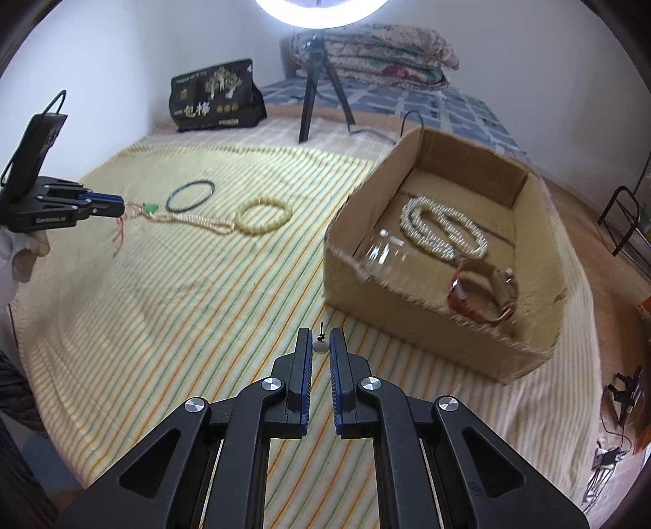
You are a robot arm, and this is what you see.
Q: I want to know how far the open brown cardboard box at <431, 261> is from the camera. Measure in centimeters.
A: Roughly 20.4 centimetres from the viewpoint.
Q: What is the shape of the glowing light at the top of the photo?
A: A ring
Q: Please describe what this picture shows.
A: A black two-jawed gripper reaches over a bed covered with a striped cloth, on which lie an open cardboard box and several bracelet-like items, while a second gripper is visible at the left.
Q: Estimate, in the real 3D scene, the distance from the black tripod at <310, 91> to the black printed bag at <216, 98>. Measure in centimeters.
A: Roughly 22.2 centimetres.
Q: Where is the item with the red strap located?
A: In the cardboard box
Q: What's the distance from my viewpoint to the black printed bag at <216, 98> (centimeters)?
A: The black printed bag at <216, 98> sits about 40.5 centimetres away.
